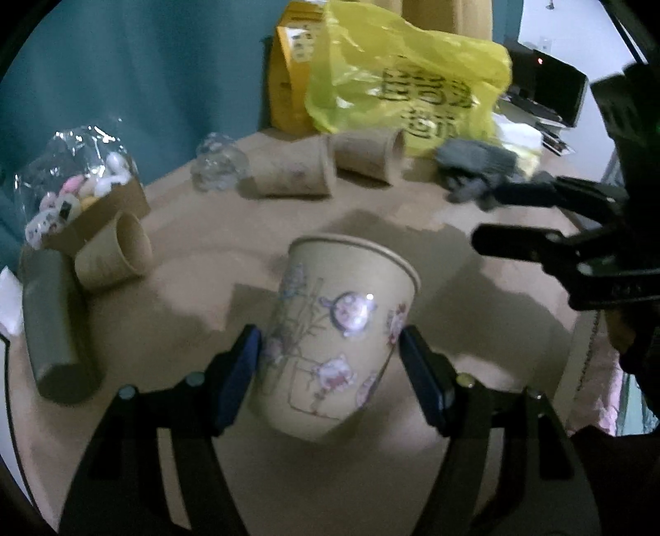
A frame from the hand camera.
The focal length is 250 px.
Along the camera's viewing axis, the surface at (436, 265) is 0.217m out.
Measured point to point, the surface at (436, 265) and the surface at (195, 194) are 0.317m apart.
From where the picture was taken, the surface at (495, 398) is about 0.065m away.
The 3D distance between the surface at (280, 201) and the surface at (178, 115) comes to 0.281m.
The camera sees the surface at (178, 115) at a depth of 0.323m.
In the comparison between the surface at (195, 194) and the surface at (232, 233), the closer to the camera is the surface at (232, 233).
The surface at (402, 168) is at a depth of 0.322m.
